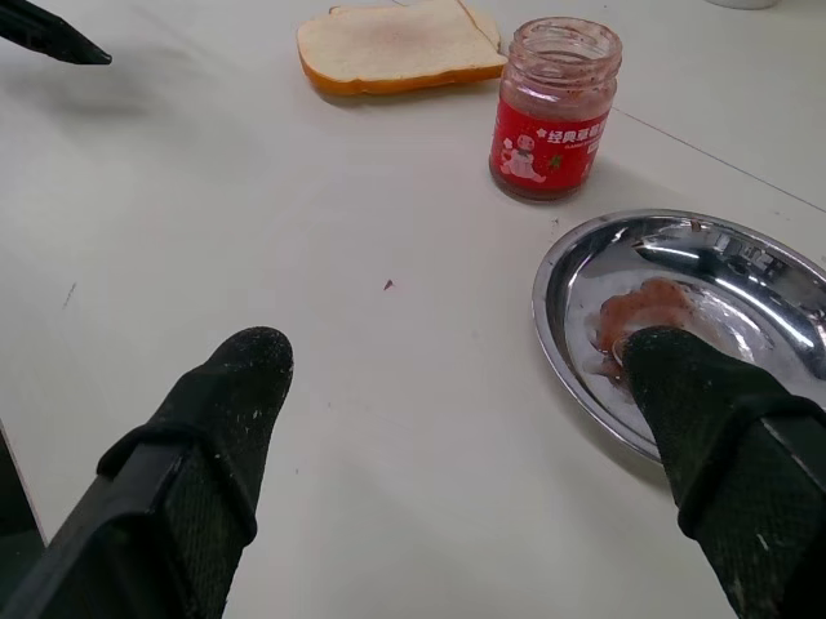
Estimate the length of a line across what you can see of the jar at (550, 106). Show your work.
Real span: about 5.5 cm
Endpoints: (499, 94), (605, 120)
Span in the image = sqrt((605 - 499)^2 + (120 - 94)^2) = 109 px
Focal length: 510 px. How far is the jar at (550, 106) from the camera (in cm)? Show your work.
Depth = focal length * real span / span in the image = 510 * 5.5 / 109 = 25.7 cm
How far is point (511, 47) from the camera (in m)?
0.25
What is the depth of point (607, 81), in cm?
24.4
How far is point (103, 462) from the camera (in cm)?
6.5
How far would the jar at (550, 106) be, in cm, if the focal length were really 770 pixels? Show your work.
Depth = focal length * real span / span in the image = 770 * 5.5 / 109 = 38.9 cm
